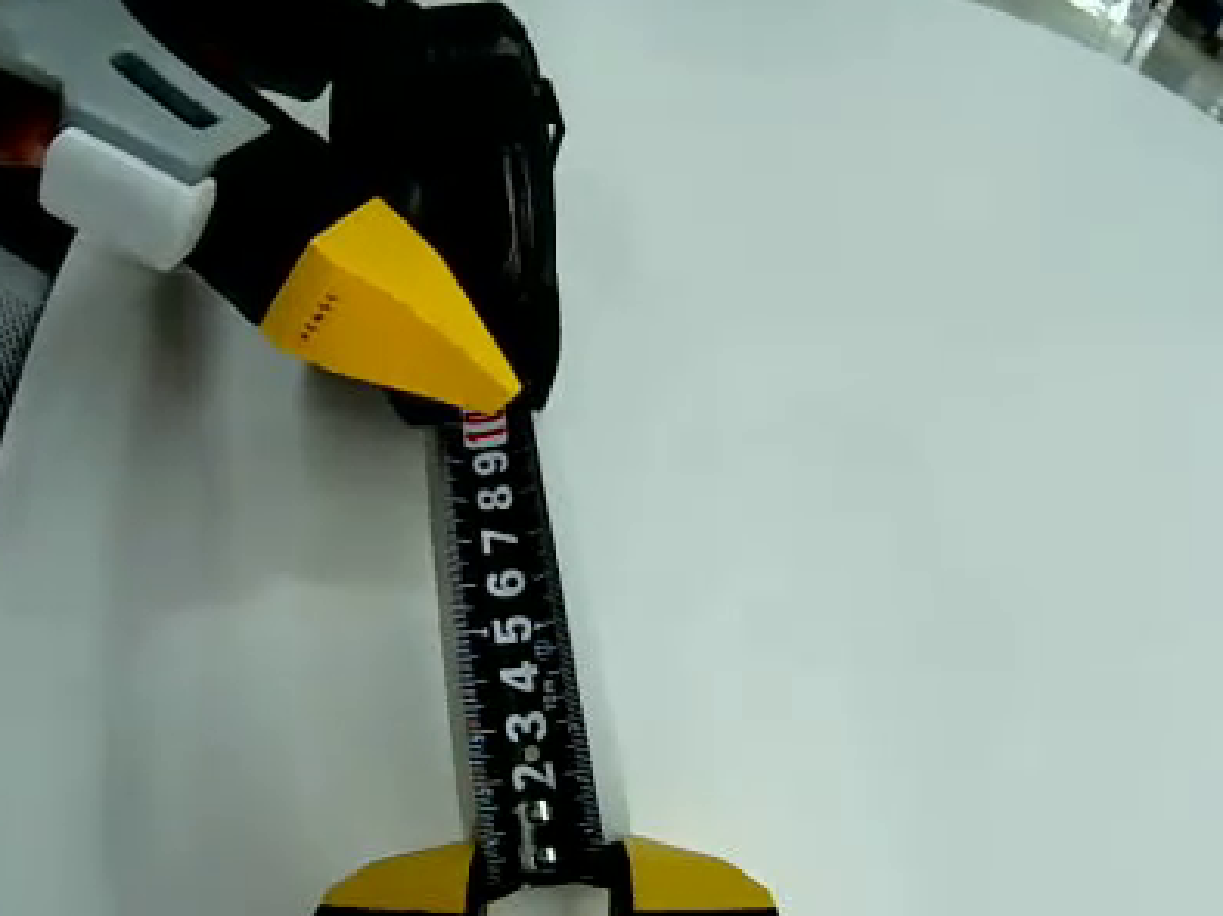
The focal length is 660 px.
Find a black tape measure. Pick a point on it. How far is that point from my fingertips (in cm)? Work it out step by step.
Where the fingertips would meet: pixel (574, 813), depth ≈ 12.5 cm
Black tape measure: pixel (538, 836), depth ≈ 10.6 cm
Ahead = object depth - fingertip depth = 10.6 - 12.5 = -1.9 cm
Right of the fingertips ≈ -0.7 cm
Down from the fingertips ≈ -0.5 cm
Total distance = √(ahead² + right² + down²) = √((-1.9)² + (-0.7)² + (-0.5)²) = 2.1 cm
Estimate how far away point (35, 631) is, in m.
0.142
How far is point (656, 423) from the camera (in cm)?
16.0
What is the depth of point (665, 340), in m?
0.170
